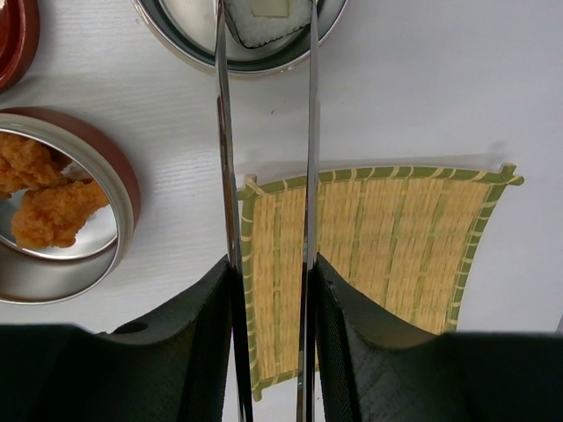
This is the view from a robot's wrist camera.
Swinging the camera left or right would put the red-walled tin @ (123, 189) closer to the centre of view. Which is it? Left
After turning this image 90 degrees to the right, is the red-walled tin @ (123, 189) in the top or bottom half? Top
